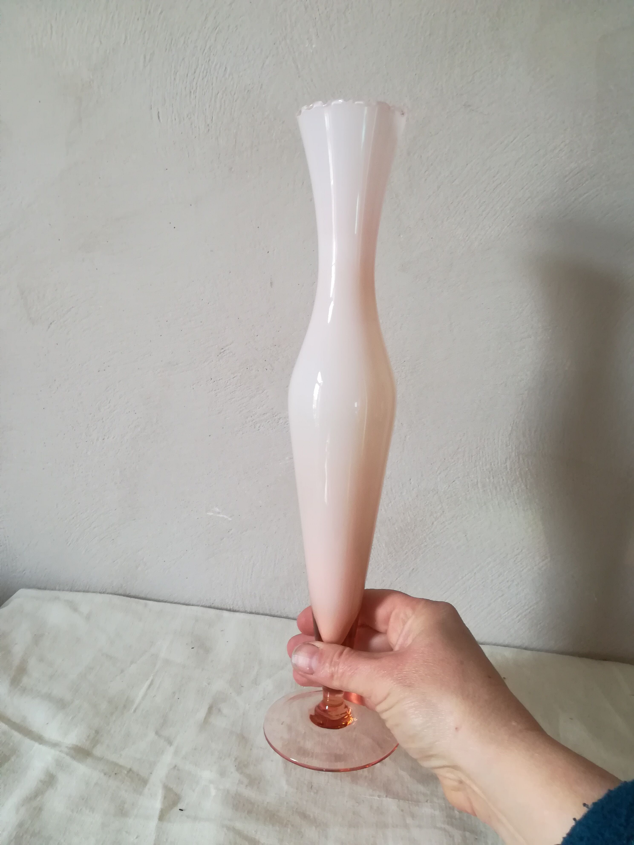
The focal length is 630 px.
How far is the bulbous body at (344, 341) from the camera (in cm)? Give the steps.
Opposite edges: (348, 102), (334, 640)
Real size ≈ 27.3 cm
Size in the image = √((348 − 334)² + (640 − 102)²) = 538 px
Depth = focal length × real size ÷ size in the image = 630 × 27.3 ÷ 538 = 32.0 cm
